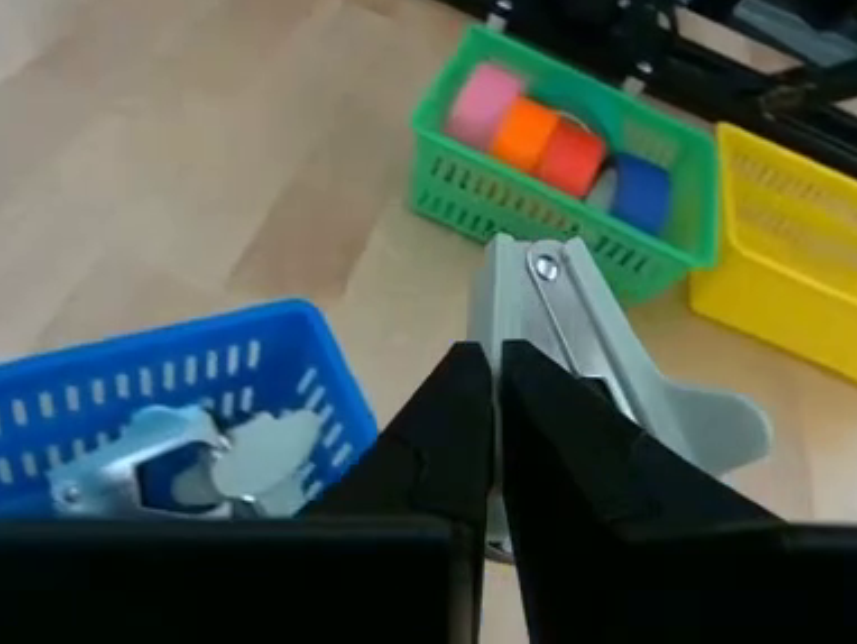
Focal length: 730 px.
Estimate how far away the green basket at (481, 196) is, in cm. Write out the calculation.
True span: about 15.0 cm
Opposite edges: (421, 105), (717, 245)
Span in the image = sqrt((717 - 421)^2 + (245 - 105)^2) = 327 px
Distance = focal length * true span / span in the image = 730 * 15.0 / 327 = 33.5 cm
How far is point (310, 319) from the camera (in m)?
0.233
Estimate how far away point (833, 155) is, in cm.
53.0
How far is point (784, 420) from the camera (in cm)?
35.1
